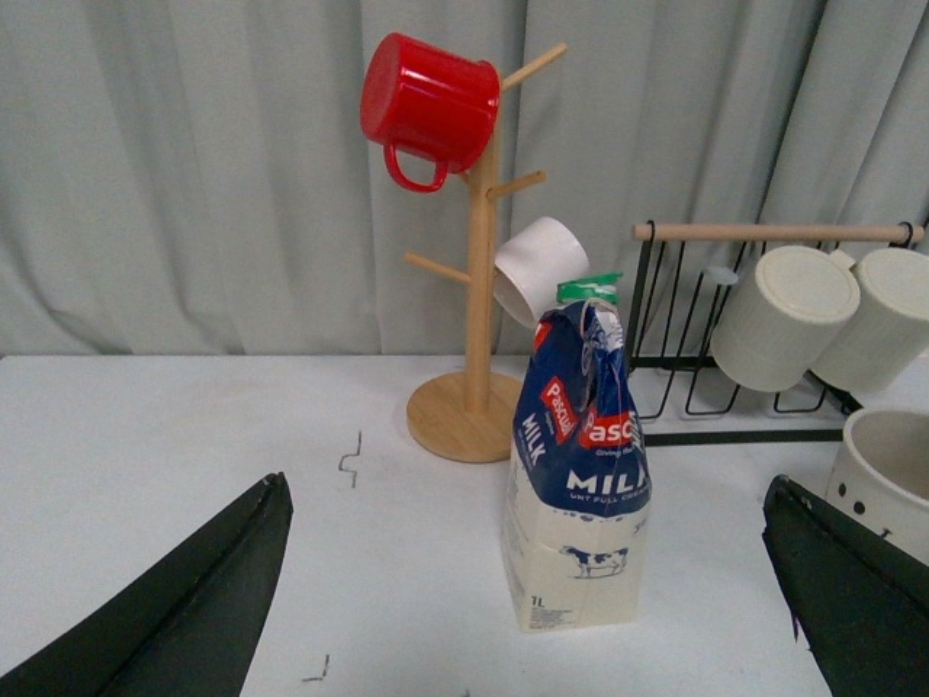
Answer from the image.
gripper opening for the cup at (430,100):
3.5 inches
